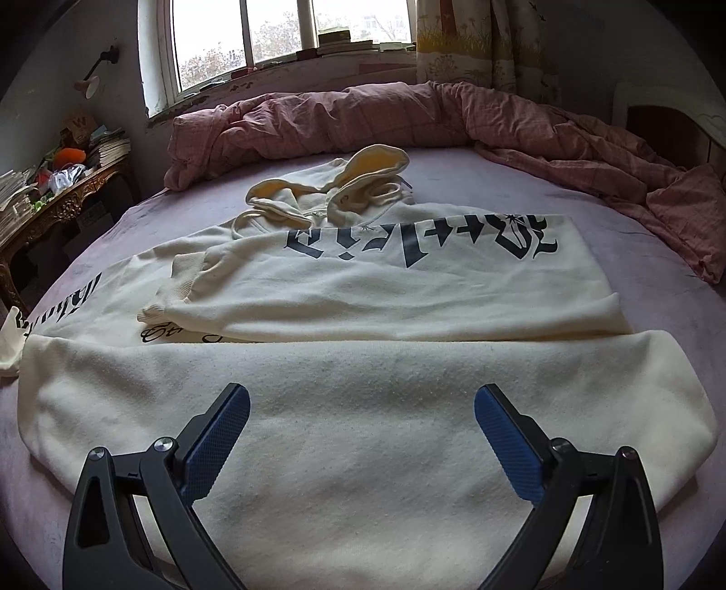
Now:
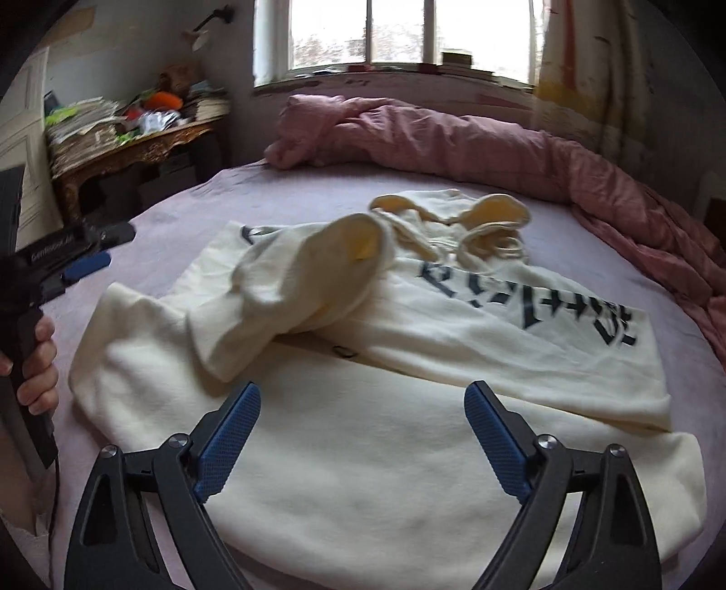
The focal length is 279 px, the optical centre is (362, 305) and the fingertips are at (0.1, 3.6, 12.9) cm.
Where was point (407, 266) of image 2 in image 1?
[274, 241]
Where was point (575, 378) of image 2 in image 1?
[479, 302]
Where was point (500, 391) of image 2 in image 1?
[375, 337]
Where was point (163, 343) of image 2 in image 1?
[78, 375]
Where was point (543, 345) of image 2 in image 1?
[433, 277]
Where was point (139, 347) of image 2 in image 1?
[58, 384]
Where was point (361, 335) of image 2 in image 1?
[217, 318]
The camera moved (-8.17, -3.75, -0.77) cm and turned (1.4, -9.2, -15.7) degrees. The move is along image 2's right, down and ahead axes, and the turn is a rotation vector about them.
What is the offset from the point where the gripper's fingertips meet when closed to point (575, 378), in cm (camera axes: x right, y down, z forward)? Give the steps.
Match in image 1: (479, 302)
Lens distortion: too large to triangulate
Depth by eye ≈ 21.1 cm
Right of the camera ≈ 21.2 cm
Down from the camera ≈ 7.2 cm
Offset = (right, down, depth) - fingertips = (21.2, 7.2, 21.1) - (0.1, 3.6, 12.9) = (21.1, 3.6, 8.2) cm
Between the fingers? no
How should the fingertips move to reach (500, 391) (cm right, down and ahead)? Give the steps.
Match in image 1: (375, 337)
Lens distortion: too large to triangulate
Depth by eye ≈ 20.1 cm
Right of the camera ≈ 11.3 cm
Down from the camera ≈ 7.0 cm
Offset = (right, down, depth) - fingertips = (11.3, 7.0, 20.1) - (0.1, 3.6, 12.9) = (11.2, 3.4, 7.2) cm
Between the fingers? no
